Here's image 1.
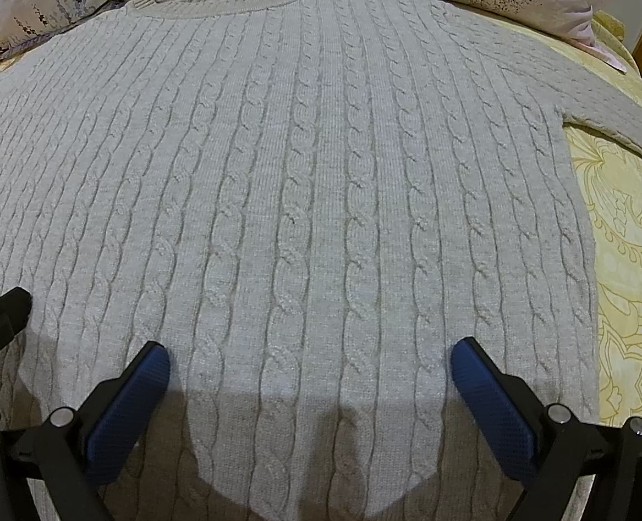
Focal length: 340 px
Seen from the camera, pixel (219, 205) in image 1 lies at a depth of 14.3 centimeters.
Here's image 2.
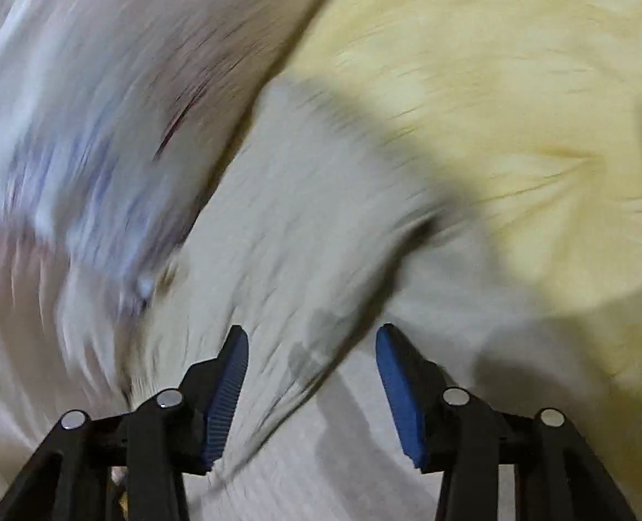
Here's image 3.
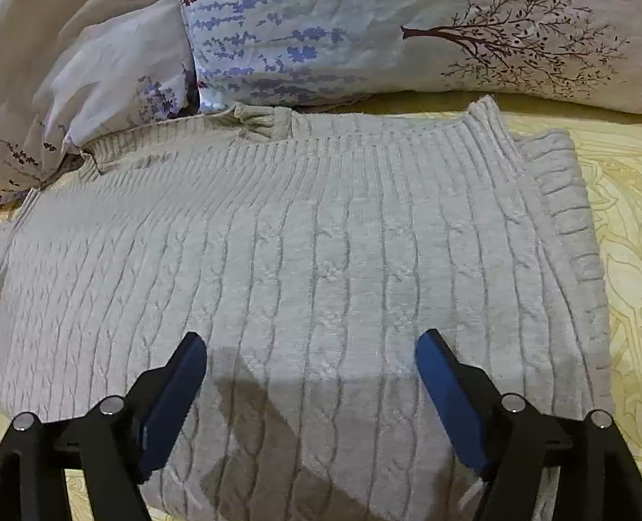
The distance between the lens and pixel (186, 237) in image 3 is 16.1 centimeters.
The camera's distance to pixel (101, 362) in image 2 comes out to 32.1 centimeters.
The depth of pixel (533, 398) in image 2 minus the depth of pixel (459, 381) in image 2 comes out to -2.0 centimeters.
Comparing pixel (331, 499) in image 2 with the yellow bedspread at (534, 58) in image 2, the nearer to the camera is the yellow bedspread at (534, 58) in image 2.
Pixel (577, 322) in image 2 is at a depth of 8.3 centimeters.
